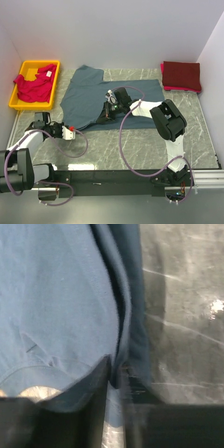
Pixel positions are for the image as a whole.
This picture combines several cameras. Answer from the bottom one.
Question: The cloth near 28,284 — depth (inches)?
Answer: 8.2 in

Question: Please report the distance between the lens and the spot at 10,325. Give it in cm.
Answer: 26.4 cm

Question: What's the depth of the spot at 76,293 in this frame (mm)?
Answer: 186 mm

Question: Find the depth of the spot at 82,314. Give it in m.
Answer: 0.185 m

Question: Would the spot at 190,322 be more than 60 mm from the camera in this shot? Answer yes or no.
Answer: Yes

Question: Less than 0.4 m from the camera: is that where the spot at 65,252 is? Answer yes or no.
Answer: Yes

